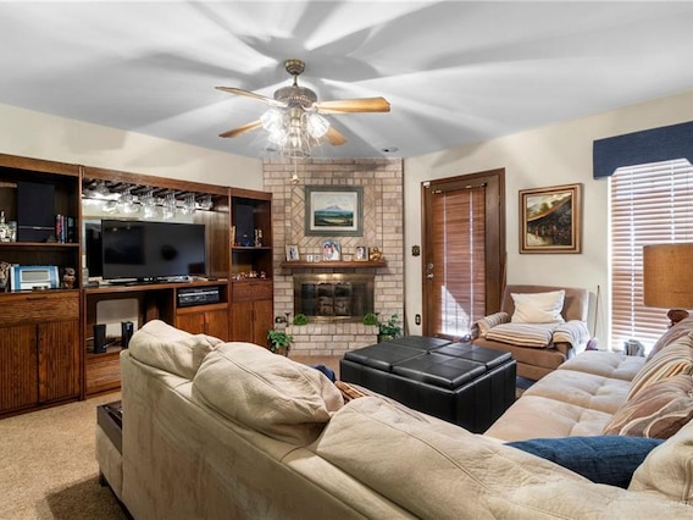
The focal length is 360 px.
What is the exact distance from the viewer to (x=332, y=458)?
30.4 inches

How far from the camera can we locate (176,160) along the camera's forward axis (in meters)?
4.06

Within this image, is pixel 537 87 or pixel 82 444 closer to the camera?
pixel 82 444

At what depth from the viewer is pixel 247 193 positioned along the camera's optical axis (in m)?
4.36

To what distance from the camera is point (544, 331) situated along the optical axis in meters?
3.10

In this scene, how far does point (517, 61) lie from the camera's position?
8.09 feet

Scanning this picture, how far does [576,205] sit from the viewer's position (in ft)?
11.8

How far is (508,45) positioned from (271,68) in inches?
60.7

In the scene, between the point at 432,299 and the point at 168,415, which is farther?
the point at 432,299

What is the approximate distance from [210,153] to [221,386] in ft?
12.8

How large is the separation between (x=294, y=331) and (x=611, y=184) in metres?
3.72

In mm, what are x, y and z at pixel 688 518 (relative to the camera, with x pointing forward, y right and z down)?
(472, 440, 332)

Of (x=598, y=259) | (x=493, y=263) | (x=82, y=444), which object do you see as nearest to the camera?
(x=82, y=444)

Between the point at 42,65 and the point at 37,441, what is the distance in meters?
2.49

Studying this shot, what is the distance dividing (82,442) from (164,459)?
5.30 feet

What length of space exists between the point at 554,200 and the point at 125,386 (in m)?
3.95

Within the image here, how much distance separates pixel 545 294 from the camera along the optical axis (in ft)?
11.7

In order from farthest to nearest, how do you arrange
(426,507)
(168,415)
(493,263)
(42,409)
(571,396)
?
(493,263) → (42,409) → (571,396) → (168,415) → (426,507)

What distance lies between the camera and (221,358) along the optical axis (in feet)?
3.74

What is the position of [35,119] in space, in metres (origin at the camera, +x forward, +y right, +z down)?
(3.17, -2.71, -1.23)

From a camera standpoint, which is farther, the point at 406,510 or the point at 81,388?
the point at 81,388

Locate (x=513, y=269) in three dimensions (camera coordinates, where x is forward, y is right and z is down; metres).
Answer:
(4.08, 1.86, 0.10)

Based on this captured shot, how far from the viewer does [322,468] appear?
76 centimetres
